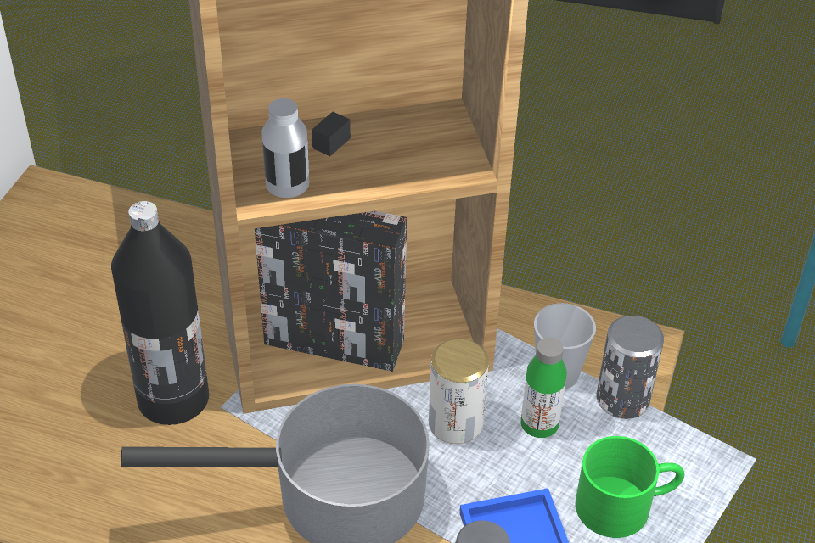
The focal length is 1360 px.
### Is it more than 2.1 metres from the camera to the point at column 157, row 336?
no

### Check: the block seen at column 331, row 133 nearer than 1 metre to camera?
no

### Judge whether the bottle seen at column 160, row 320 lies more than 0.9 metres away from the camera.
yes

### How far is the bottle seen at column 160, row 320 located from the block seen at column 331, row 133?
~0.28 metres

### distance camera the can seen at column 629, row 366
~1.59 metres

